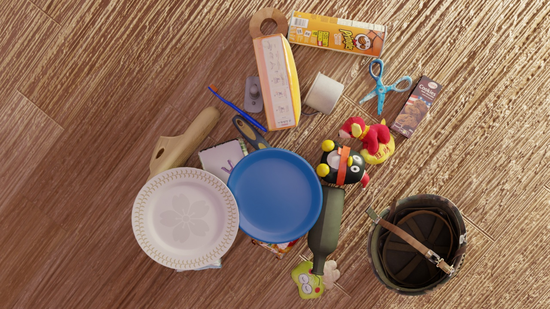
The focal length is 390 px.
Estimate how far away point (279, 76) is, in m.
0.842
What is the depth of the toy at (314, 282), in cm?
95.5
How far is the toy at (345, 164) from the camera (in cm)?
91.1
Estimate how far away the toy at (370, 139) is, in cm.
92.4
